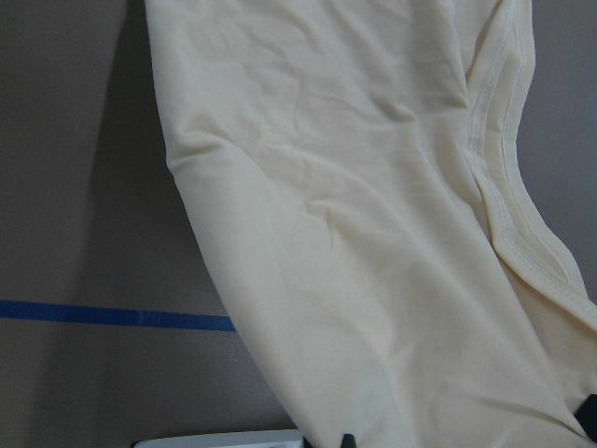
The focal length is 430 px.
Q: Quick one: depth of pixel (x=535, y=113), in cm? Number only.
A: 38.0
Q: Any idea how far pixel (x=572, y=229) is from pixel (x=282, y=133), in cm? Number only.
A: 33.8
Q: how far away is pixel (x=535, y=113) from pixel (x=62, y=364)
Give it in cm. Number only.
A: 40.9
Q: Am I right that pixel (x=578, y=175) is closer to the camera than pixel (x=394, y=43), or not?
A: No.
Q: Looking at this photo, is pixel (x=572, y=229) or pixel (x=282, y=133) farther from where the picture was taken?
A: pixel (x=572, y=229)
